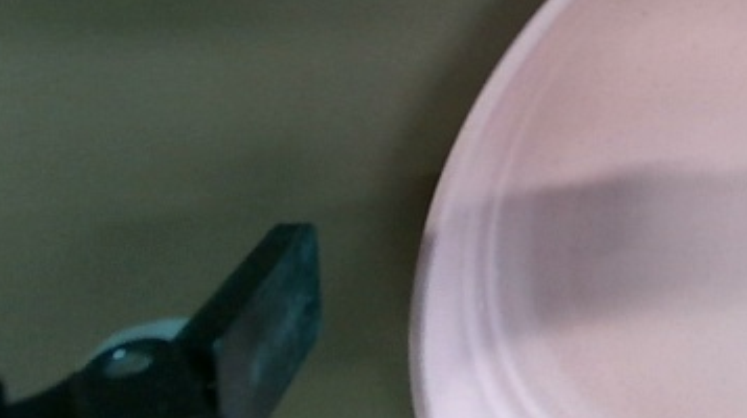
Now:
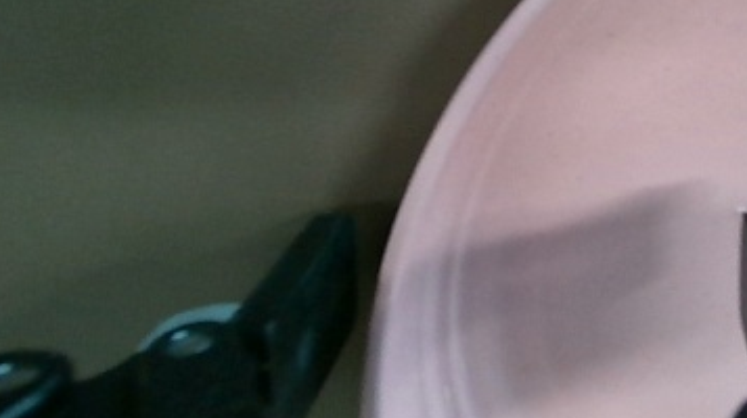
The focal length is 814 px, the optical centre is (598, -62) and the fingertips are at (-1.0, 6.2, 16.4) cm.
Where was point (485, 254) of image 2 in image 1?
[522, 199]
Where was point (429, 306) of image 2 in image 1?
[471, 240]
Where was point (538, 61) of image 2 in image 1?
[578, 33]
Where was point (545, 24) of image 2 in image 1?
[585, 1]
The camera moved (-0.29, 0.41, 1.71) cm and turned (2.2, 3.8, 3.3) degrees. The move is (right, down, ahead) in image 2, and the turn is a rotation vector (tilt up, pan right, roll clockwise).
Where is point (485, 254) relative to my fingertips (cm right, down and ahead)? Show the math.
In image 1: (522, 199)
Lens distortion: small
Corrected for the turn = (522, 199) rotated by (-2.2, -3.8, -3.3) degrees = (482, 242)
Parallax in y = 242 − 254 = -12 px
Pixels from centre = 242 − (-62) = 304 px
Depth = (focal length × move down − pixels from centre × move ahead) / parallax = (814 × 0.41 − 304 × 1.71) / (-12) = (333.74 − 519.84) / (-12) = -186.1 / (-12) = 15.5 cm
Right of the camera = (x − centre x) × depth / focal length = (485 − 598) × 15.5 / 814 = -2.2 cm
Down from the camera = (y − centre y) × depth / focal length = (254 − (-62)) × 15.5 / 814 = 6.0 cm
Offset = (right, down, depth) − fingertips = (-2.2, 6.0, 15.5) − (-1.0, 6.2, 16.4) = (-1.2, -0.2, -0.9) cm
Between the fingers? yes
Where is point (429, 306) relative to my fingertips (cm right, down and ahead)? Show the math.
In image 1: (471, 240)
Lens distortion: small
Corrected for the turn = (471, 240) rotated by (-2.2, -3.8, -3.3) degrees = (432, 289)
Parallax in y = 289 − 306 = -17 px
Pixels from centre = 289 − (-62) = 351 px
Depth = (focal length × move down − pixels from centre × move ahead) / parallax = (814 × 0.41 − 351 × 1.71) / (-17) = (333.74 − 600.21) / (-17) = -266.47 / (-17) = 15.7 cm
Right of the camera = (x − centre x) × depth / focal length = (429 − 598) × 15.7 / 814 = -3.3 cm
Down from the camera = (y − centre y) × depth / focal length = (306 − (-62)) × 15.7 / 814 = 7.1 cm
Offset = (right, down, depth) − fingertips = (-3.3, 7.1, 15.7) − (-1.0, 6.2, 16.4) = (-2.3, 0.9, -0.7) cm
Between the fingers? maybe
